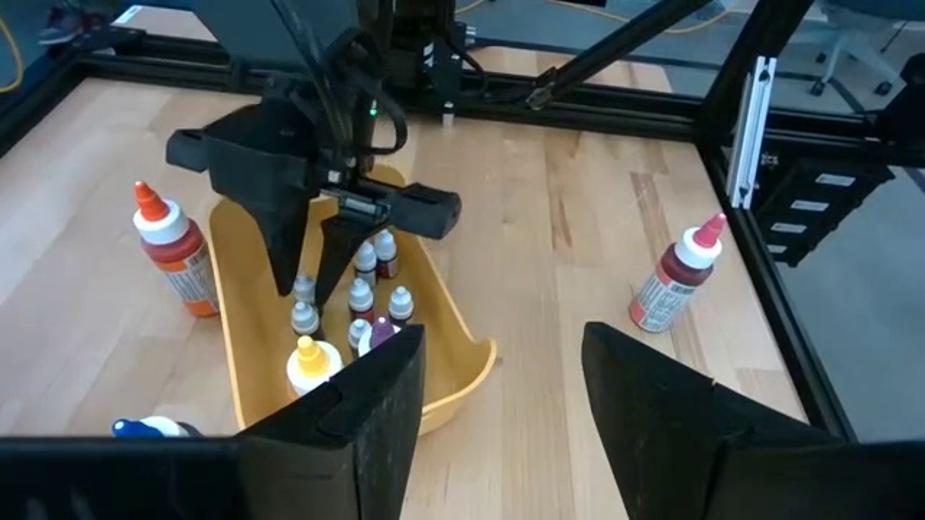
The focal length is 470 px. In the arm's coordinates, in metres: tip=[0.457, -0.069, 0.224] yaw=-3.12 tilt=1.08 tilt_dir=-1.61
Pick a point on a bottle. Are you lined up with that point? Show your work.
Bottle: at (685, 265)
Where the gripper would land if lowered vertically: below the picture
Error right in the picture ≈ 0.157 m
Error up in the picture ≈ 0.158 m
Picture right, in the arm's axes = (cos(yaw), sin(yaw)) = (cos(-3.12), sin(-3.12)) = (-1.000, -0.022)
Picture up, in the arm's axes = (-sin(yaw), cos(yaw)) = (0.022, -1.000)
Move = error right × picture right + error up × picture up = 0.157 × (-1.000, -0.022) + 0.158 × (0.022, -1.000) = (-0.154, -0.161) m
Goal = tip + move = (0.457, -0.069) + (-0.154, -0.161) = (0.303, -0.230) m
Length of the move = √((-0.154)² + (-0.161)²) = 0.223 m
Lined up (within 0.02 m)? 0.223 ≥ 0.02, so no
